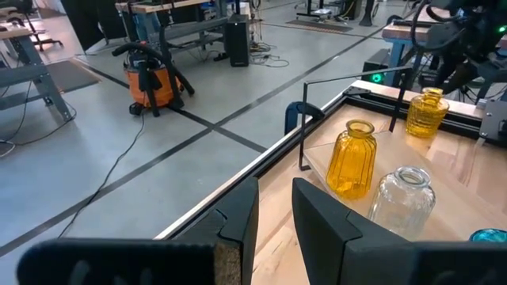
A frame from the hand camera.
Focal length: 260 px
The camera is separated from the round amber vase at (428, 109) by 52.8 centimetres.
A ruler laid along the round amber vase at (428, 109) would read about 10.7 centimetres.
